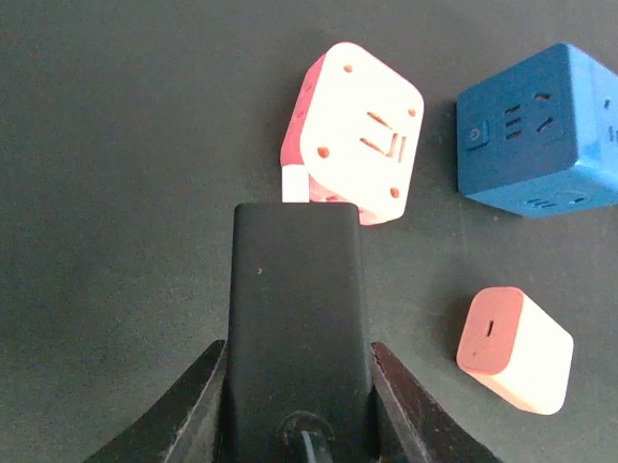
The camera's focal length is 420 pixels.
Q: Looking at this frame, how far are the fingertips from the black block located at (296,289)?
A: around 2.4 centimeters
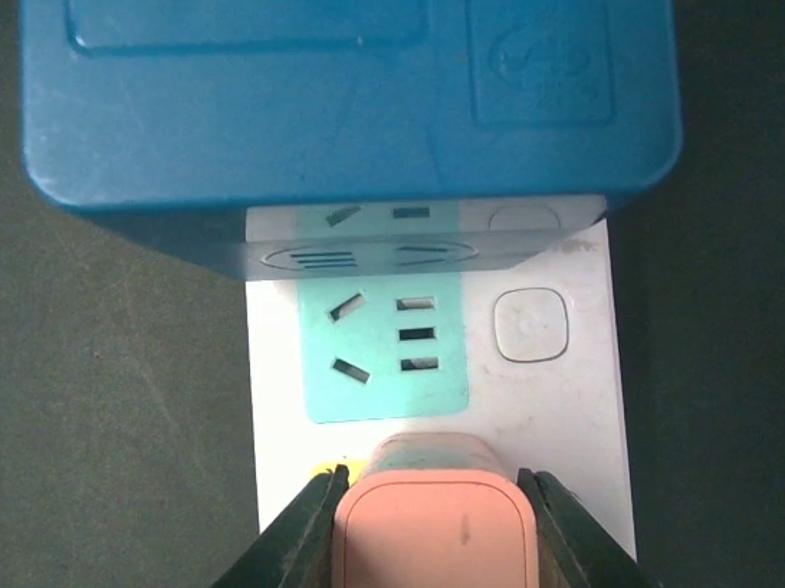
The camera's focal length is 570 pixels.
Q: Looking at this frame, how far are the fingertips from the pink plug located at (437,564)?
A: around 2.2 centimeters
